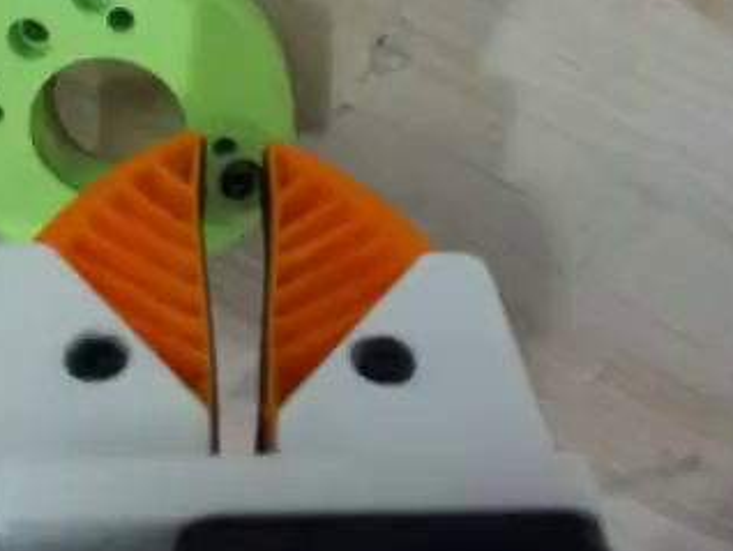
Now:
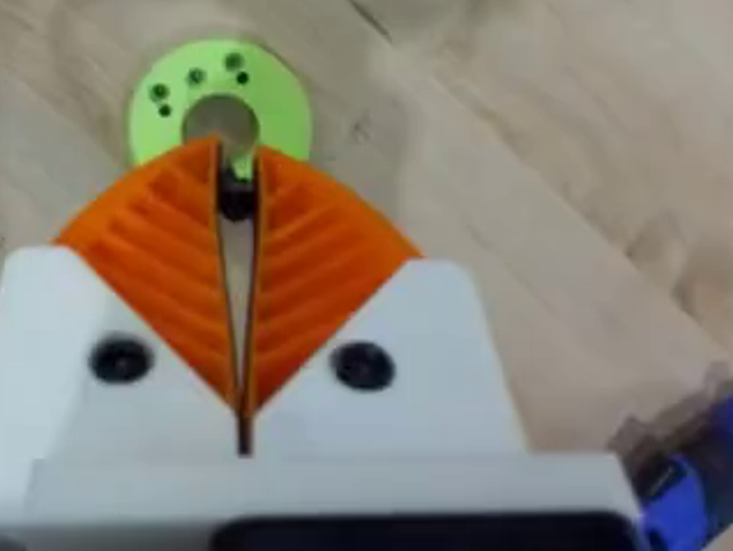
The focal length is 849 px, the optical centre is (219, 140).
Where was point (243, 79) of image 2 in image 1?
[122, 22]
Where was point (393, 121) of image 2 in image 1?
[452, 17]
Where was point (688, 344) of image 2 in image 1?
out of view
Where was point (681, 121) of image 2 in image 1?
out of view
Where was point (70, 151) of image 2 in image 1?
out of view
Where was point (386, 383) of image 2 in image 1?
on the gripper
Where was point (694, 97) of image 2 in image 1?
out of view
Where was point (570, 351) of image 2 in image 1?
out of view
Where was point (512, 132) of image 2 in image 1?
out of view
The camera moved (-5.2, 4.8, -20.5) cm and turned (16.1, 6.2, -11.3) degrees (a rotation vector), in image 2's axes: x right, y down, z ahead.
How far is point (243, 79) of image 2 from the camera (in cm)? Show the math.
In image 1: (122, 22)
Lens distortion: small
With the camera's turn undone = (122, 22) rotated by (-16.1, -6.2, 11.3) degrees = (30, 235)
Disparity in x = 30 − 243 = -213 px
Pixels from centre = 30 − 219 = -189 px
Depth = (focal length × move right − pixels from centre × move ahead) ÷ disparity = (849 × (-5.2) − (-189) × (-20.5)) ÷ (-213) = (-4414.8 − 3874.5) ÷ (-213) = -8289.3 ÷ (-213) = 38.9 cm
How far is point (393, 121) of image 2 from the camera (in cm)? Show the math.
In image 1: (452, 17)
Lens distortion: small
With the camera's turn undone = (452, 17) rotated by (-16.1, -6.2, 11.3) degrees = (352, 294)
Disparity in y = 294 − 121 = 173 px
Pixels from centre = 294 − 140 = 154 px
Depth = (focal length × move down − pixels from centre × move ahead) ÷ disparity = (849 × 4.8 − 154 × (-20.5)) ÷ 173 = (4075.2 − (-3157)) ÷ 173 = 7232.2 ÷ 173 = 41.8 cm
